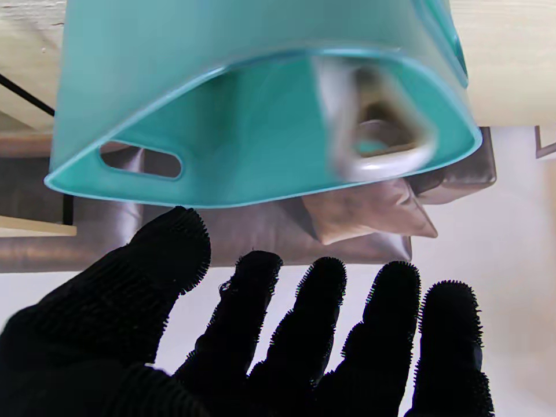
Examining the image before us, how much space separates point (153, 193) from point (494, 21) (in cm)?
33.2

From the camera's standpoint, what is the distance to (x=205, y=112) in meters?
0.32

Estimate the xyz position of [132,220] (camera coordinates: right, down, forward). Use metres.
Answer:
(-0.220, 0.019, 0.467)

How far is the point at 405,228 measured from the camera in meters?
0.49

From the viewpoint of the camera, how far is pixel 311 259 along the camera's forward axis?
0.47 meters

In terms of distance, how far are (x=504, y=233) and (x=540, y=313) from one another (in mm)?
123

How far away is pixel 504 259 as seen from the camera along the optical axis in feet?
1.60

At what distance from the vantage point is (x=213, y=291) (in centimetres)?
45.0

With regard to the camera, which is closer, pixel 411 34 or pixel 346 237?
pixel 411 34

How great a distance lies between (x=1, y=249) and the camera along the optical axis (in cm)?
45.2

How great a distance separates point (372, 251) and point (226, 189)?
0.26 m

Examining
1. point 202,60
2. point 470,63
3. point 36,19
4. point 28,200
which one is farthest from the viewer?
point 28,200

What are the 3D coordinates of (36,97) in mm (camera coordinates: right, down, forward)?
(-289, -133, 365)

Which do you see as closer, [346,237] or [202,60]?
[202,60]

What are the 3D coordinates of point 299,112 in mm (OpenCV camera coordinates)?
(18, -81, 274)

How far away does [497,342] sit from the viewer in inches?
17.98

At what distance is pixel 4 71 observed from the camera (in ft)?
1.03

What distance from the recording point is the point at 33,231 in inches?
14.06

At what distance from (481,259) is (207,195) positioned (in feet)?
1.38

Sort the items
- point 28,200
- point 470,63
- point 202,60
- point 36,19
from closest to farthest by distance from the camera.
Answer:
point 202,60
point 36,19
point 470,63
point 28,200

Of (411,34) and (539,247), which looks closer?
(411,34)

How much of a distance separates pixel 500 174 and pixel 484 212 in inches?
2.74

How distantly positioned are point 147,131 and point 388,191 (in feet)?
1.19
